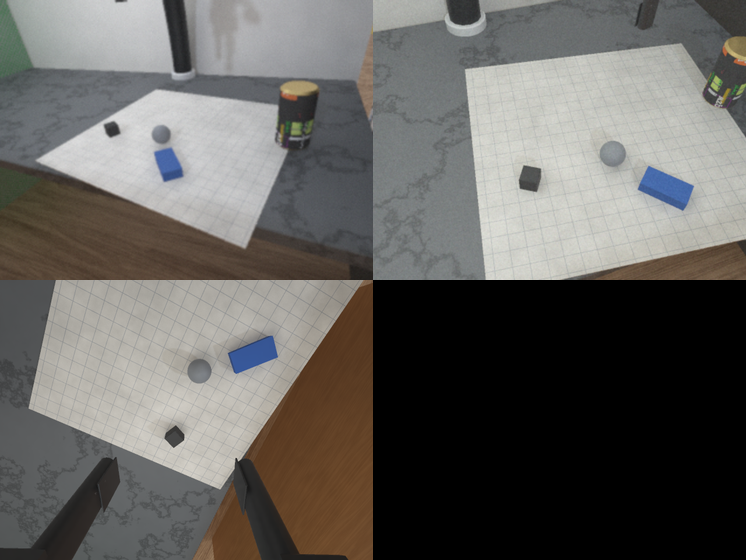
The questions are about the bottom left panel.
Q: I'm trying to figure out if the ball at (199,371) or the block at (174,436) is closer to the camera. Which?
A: the ball
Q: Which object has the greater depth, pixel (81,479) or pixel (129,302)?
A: pixel (81,479)
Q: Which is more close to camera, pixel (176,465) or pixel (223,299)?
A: pixel (223,299)
